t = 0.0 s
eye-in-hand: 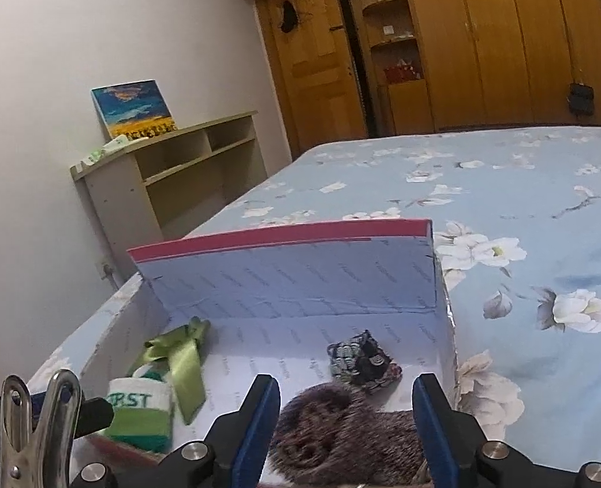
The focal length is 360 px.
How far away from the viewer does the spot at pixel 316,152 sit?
1298 millimeters
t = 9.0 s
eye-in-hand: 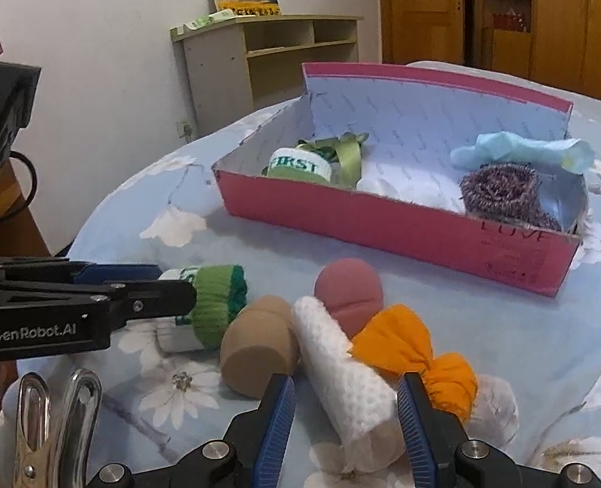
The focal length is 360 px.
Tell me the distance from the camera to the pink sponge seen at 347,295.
180 millimeters
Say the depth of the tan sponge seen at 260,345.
163 millimeters
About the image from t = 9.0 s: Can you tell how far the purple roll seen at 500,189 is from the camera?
188 millimeters
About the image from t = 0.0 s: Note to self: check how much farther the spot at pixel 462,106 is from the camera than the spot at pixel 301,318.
2123 millimeters
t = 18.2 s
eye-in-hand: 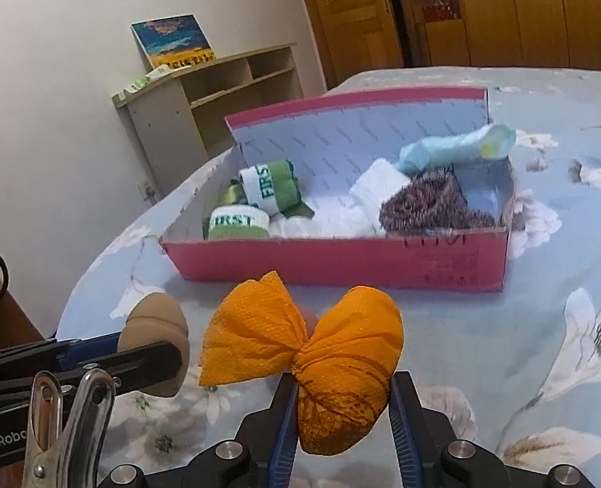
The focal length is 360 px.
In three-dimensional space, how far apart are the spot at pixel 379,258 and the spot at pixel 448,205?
55 millimeters
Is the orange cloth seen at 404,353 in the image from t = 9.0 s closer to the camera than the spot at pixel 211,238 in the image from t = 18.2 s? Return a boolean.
true
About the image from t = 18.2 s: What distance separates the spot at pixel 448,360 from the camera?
177 millimeters
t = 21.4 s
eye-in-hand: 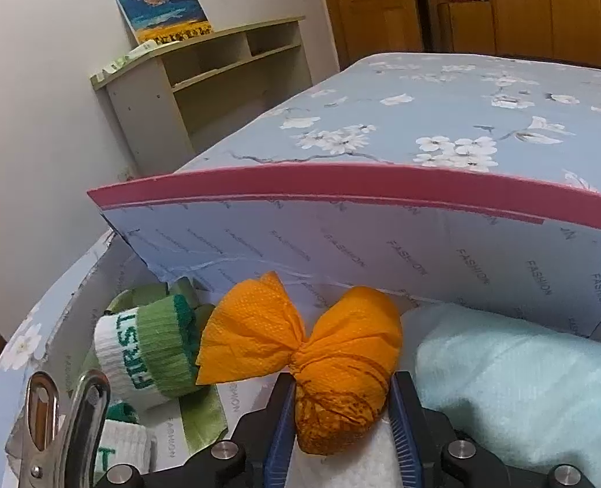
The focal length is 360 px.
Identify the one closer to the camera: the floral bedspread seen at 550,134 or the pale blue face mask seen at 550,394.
the pale blue face mask
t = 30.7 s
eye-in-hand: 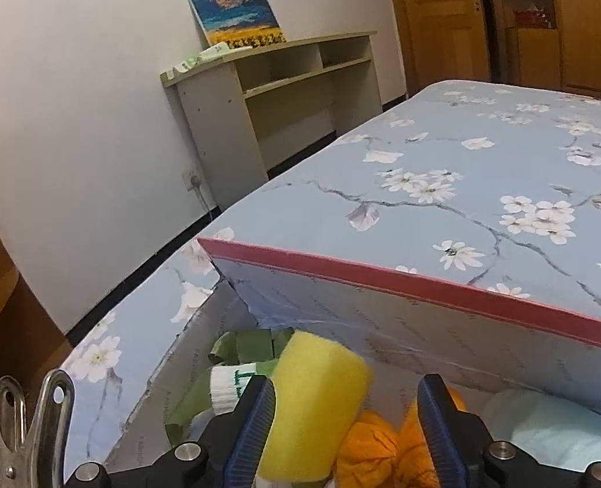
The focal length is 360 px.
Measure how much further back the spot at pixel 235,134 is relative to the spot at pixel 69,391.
1209 millimeters
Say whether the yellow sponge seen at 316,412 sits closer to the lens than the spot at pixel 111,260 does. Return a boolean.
true
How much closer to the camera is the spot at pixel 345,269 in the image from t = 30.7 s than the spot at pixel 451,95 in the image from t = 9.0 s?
133 millimeters
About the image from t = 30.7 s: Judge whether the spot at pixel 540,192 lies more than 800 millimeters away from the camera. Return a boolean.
false
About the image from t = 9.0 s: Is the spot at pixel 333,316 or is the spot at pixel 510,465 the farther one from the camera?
the spot at pixel 333,316
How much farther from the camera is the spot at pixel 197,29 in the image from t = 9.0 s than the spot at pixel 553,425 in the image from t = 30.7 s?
1189 millimeters
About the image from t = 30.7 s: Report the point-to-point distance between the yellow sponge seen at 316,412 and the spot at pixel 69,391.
110 millimeters
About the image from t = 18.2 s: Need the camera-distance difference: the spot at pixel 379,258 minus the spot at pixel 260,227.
-86 millimeters
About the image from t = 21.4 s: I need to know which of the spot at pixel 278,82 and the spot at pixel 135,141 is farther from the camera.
the spot at pixel 278,82
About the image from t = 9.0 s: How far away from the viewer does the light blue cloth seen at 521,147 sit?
225 millimeters
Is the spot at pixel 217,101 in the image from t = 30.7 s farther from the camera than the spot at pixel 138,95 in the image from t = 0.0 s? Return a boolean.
false
